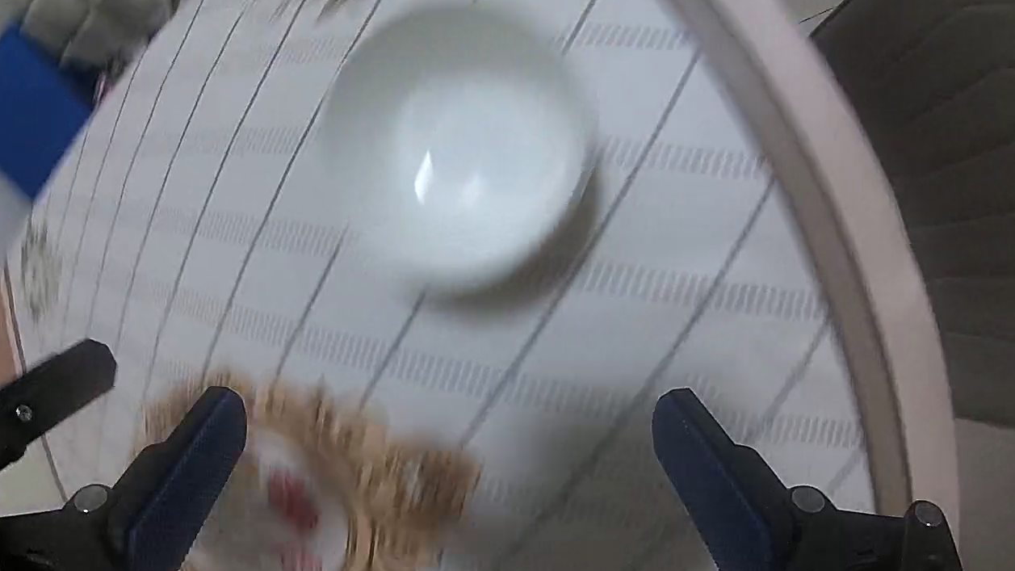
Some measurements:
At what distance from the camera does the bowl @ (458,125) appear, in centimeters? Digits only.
24.4
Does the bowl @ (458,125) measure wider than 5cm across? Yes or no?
Yes
